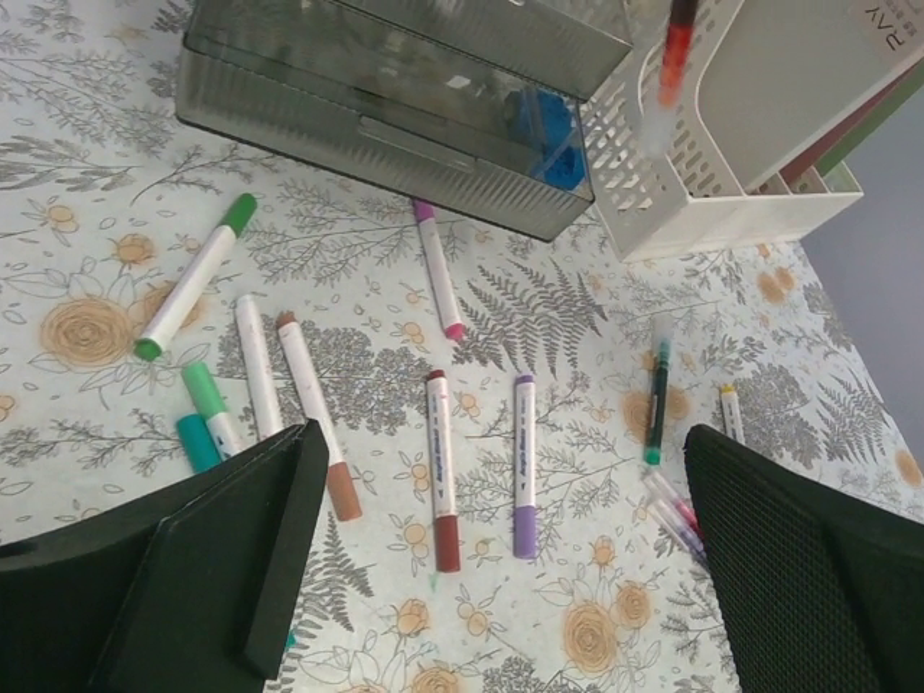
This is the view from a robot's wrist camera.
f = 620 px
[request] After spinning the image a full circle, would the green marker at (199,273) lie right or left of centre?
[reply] left
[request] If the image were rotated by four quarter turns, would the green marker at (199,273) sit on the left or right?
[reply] left
